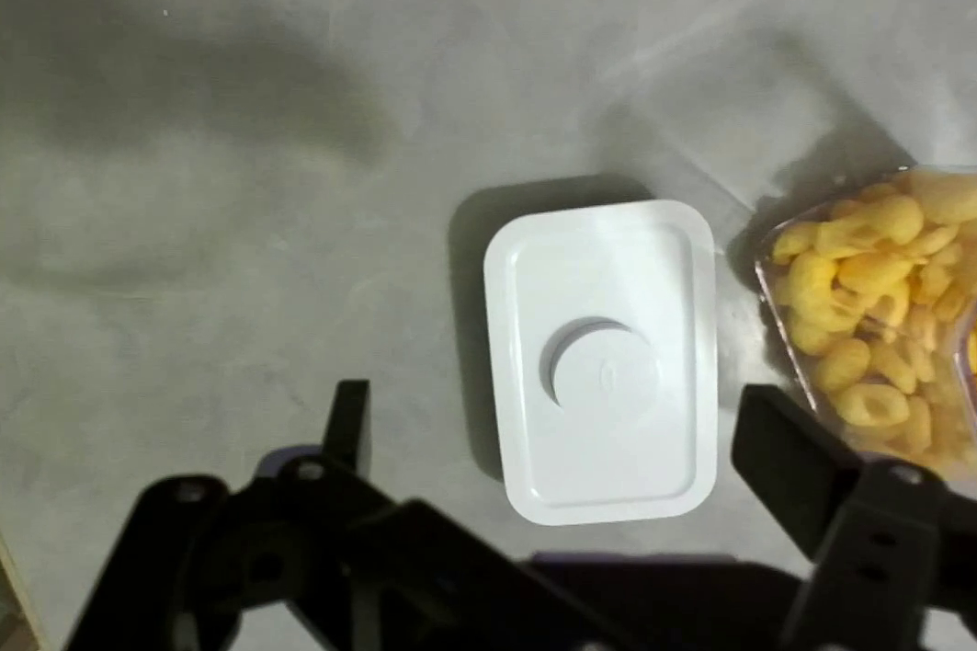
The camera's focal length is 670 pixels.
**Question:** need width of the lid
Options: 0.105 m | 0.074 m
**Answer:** 0.105 m

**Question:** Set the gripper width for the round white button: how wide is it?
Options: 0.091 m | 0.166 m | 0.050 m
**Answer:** 0.050 m

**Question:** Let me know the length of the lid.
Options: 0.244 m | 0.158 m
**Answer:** 0.158 m

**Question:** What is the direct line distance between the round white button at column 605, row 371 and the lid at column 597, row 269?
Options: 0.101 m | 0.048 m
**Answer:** 0.048 m

